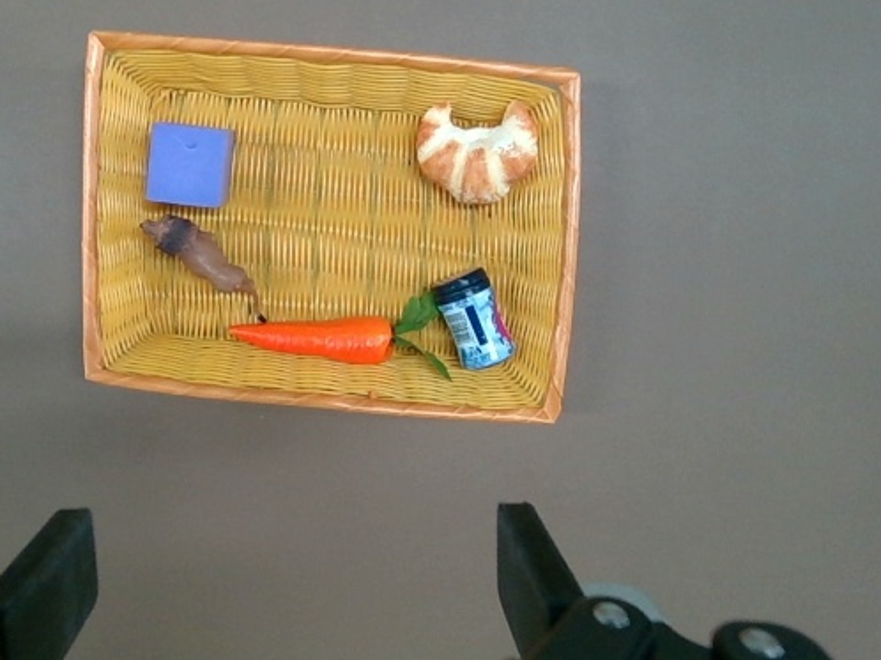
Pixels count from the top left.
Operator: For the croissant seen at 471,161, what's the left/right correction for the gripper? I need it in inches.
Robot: Right: 4.6 in.
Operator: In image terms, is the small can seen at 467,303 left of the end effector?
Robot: No.
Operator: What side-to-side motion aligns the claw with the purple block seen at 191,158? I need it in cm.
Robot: Left: 10.5 cm.
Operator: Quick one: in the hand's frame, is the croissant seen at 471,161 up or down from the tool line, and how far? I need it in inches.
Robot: Up: 3.9 in.
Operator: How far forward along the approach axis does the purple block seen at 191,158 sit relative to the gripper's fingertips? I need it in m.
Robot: 0.392 m.
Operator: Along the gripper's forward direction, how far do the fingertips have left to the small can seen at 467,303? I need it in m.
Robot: 0.401 m.
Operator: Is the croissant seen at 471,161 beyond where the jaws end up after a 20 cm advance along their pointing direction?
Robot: Yes.
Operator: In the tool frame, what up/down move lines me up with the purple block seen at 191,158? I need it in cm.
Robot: Up: 10.1 cm.
